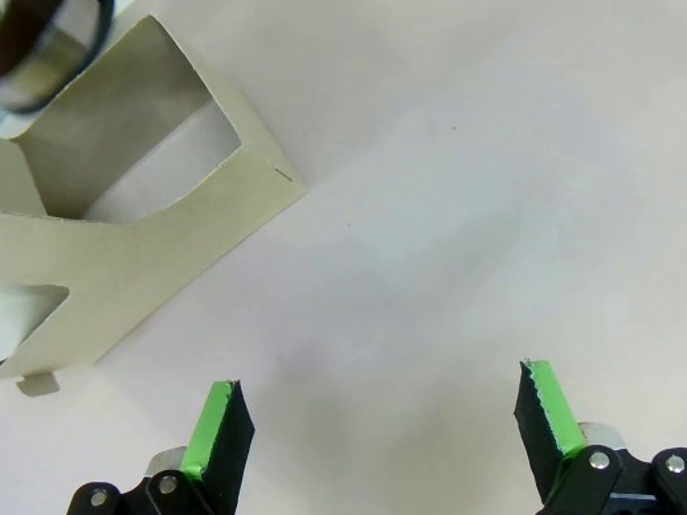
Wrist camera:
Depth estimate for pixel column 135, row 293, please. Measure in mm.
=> 222
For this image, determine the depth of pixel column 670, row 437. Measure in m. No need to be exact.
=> 0.20
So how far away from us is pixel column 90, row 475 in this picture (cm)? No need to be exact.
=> 27
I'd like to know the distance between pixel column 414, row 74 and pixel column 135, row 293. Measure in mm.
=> 182
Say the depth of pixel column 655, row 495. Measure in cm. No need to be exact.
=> 8
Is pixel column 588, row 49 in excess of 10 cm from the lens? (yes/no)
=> yes
